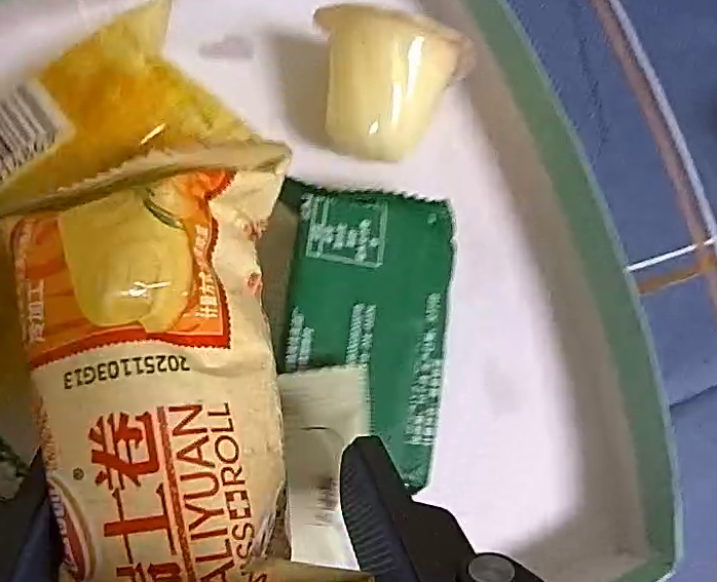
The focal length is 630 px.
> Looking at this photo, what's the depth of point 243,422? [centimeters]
9.5cm.
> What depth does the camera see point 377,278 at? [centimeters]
15.4cm.
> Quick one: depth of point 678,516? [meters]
0.153m.
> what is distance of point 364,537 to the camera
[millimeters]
100mm.
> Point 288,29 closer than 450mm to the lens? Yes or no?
Yes.
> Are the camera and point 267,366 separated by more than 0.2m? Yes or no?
No.
